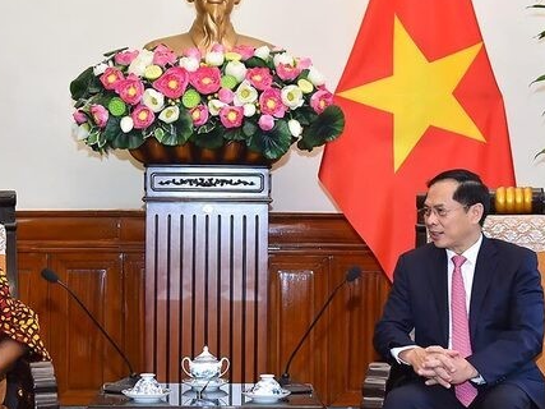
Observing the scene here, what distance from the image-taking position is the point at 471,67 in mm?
4807

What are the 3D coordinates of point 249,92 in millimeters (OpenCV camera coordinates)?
(-69, -335, 3461)

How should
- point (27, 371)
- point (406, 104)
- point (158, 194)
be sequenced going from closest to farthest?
point (27, 371) → point (158, 194) → point (406, 104)

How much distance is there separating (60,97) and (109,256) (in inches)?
29.7

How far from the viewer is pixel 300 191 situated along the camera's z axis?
521 centimetres

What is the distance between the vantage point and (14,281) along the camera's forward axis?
10.9 feet

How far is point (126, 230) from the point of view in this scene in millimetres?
4995

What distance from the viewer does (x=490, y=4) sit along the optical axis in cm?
524

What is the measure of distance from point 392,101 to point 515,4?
904 mm

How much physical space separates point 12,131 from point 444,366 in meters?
2.69

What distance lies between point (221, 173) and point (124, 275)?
56.4 inches

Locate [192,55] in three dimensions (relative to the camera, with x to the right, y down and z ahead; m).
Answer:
(-0.24, -0.45, 3.46)

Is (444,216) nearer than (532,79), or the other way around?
(444,216)

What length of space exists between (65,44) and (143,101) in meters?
1.80

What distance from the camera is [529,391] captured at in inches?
121

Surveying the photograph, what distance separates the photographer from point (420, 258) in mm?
3385

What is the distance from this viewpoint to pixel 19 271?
4.95 meters

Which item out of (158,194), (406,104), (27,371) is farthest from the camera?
(406,104)

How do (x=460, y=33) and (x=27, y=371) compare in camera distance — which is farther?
(x=460, y=33)

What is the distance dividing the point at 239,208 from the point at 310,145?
1.07 ft

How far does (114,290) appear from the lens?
5.01m

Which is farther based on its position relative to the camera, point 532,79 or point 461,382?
point 532,79

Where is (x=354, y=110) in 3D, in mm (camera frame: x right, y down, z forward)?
(334, -384, 4753)
